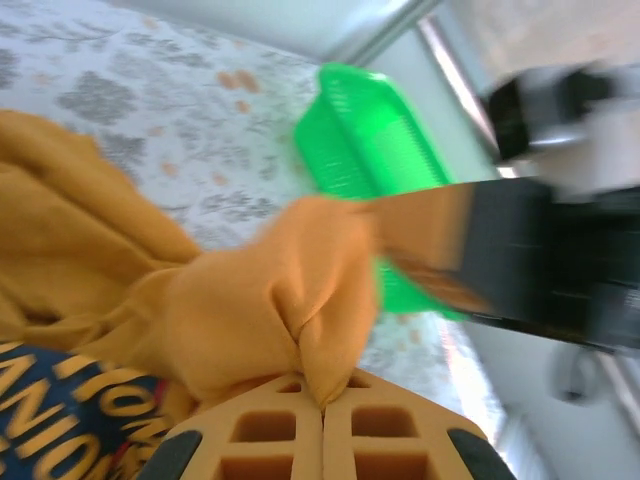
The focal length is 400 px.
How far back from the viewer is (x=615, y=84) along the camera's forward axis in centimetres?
18.3

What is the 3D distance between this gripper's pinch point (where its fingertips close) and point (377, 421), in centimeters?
2.3

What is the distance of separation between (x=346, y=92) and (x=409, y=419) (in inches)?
22.88

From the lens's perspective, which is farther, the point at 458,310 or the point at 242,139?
the point at 242,139

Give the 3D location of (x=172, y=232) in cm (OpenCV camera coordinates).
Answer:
(-11.4, -0.6, 31.2)

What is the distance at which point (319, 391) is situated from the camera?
7.4cm

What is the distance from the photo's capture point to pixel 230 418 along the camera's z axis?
6.8 centimetres

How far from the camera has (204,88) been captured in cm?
47.0

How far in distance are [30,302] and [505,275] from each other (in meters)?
0.269

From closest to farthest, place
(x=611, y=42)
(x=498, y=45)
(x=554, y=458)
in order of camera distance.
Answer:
(x=611, y=42)
(x=498, y=45)
(x=554, y=458)

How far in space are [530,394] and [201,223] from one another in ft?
2.393

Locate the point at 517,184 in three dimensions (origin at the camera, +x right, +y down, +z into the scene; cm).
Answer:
(8.1, -2.2, 15.8)

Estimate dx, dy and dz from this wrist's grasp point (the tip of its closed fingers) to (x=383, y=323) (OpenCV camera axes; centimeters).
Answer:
(9.0, 7.8, 43.9)

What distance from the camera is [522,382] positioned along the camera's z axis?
30.44 inches

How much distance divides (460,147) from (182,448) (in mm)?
803

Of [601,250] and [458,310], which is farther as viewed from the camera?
[458,310]

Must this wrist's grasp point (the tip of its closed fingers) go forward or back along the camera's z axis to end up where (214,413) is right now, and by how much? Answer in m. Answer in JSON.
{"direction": "back", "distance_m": 0.024}

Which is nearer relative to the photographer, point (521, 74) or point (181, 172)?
point (521, 74)

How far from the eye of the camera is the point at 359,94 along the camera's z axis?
0.625 metres

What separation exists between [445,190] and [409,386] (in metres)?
0.428

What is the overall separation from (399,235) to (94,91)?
0.340 meters

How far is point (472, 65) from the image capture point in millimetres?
714

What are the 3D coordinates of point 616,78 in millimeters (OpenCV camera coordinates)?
(141, -76, 183)

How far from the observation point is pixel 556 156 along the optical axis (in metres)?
0.193

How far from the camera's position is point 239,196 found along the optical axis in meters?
0.438

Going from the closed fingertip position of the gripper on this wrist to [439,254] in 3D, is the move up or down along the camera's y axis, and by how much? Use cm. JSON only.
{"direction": "up", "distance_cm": 2.9}

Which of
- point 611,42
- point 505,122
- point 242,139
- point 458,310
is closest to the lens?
point 458,310
